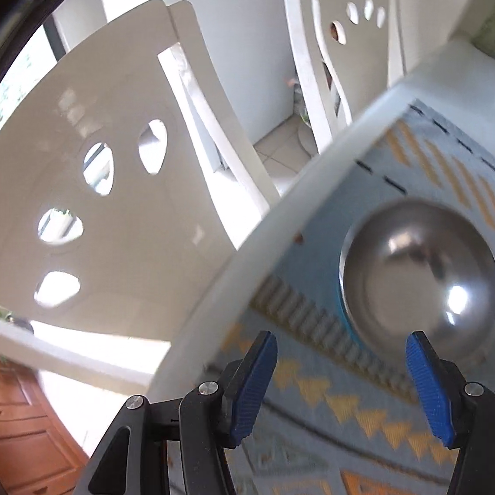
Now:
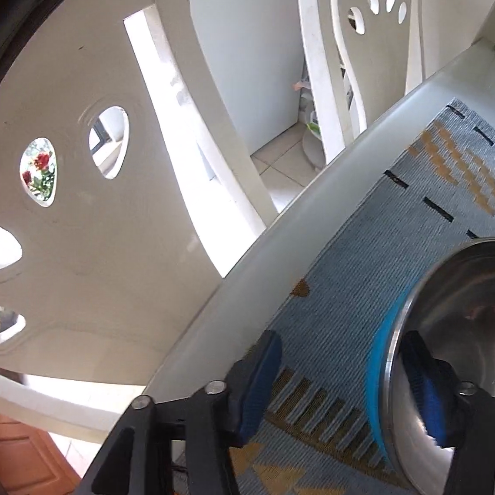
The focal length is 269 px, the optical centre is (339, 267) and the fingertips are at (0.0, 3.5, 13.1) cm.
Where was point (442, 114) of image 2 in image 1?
[404, 113]
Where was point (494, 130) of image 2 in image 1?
[449, 121]
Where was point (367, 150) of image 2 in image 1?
[343, 147]
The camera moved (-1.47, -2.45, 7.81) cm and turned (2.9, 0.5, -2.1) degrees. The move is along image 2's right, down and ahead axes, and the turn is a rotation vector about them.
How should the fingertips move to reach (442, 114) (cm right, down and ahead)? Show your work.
Same point in image 1: (404, 113)
Lens distortion: too large to triangulate
Depth by eye ≈ 21.5 cm
Right of the camera ≈ 10.0 cm
Down from the camera ≈ -14.8 cm
Offset = (right, down, depth) - fingertips = (10.0, -14.8, 21.5) - (0.0, 3.5, 13.1) = (10.0, -18.3, 8.4) cm
Would closing now pinch that exact spot? no
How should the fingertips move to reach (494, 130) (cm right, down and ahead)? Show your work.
Same point in image 1: (449, 121)
Lens distortion: too large to triangulate
Depth by eye ≈ 22.3 cm
Right of the camera ≈ 16.5 cm
Down from the camera ≈ -14.6 cm
Offset = (right, down, depth) - fingertips = (16.5, -14.6, 22.3) - (0.0, 3.5, 13.1) = (16.5, -18.1, 9.2) cm
Would closing now pinch that exact spot? no
